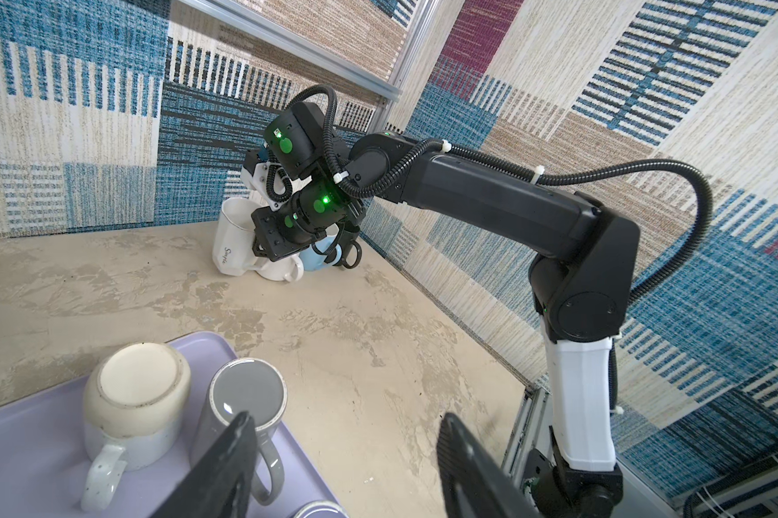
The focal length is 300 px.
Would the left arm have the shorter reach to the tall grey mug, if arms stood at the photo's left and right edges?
Yes.
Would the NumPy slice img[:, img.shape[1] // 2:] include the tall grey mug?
No.
